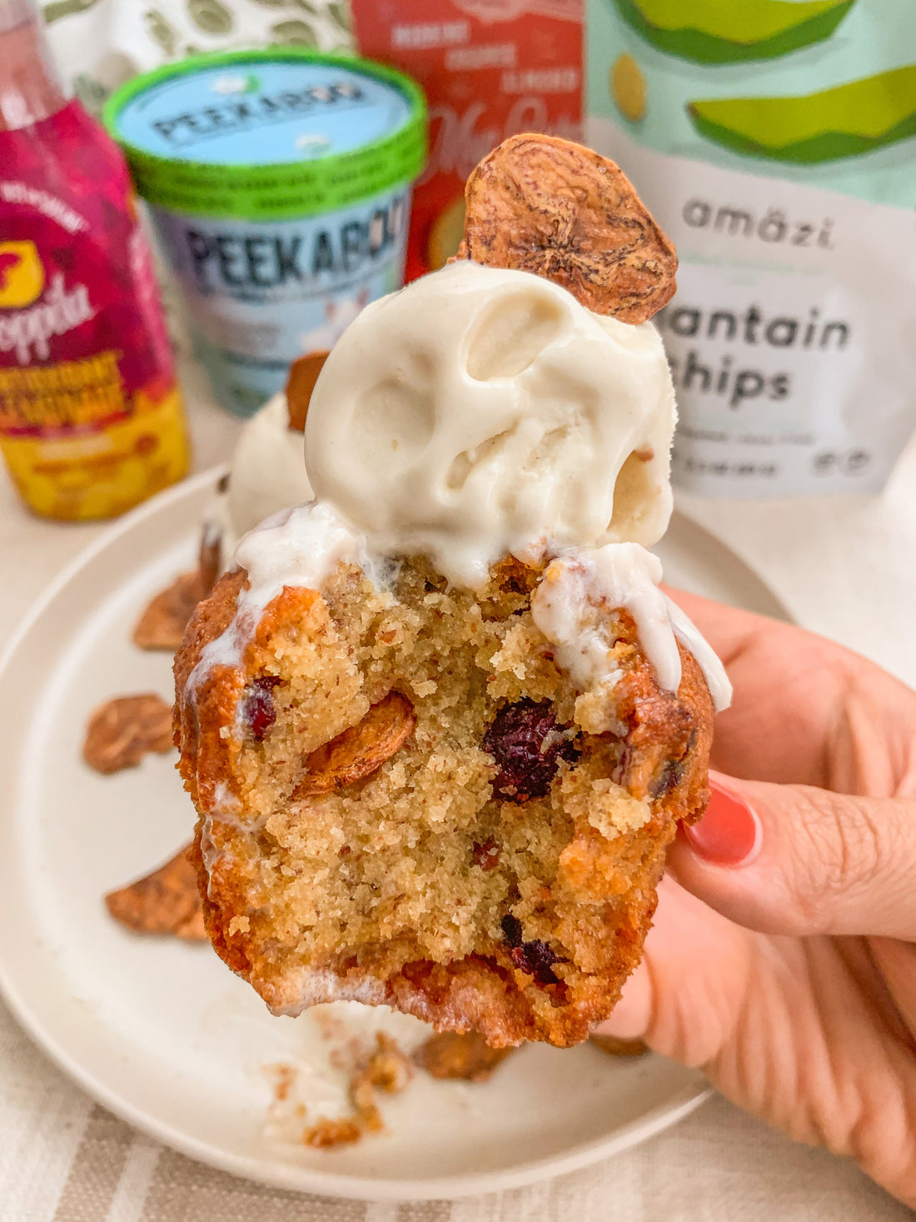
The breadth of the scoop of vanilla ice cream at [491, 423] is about 4.3cm.
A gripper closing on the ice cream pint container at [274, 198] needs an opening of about 9.6cm.
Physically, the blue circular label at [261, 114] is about 7.7cm in length.
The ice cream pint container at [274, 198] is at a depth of 31.6cm.
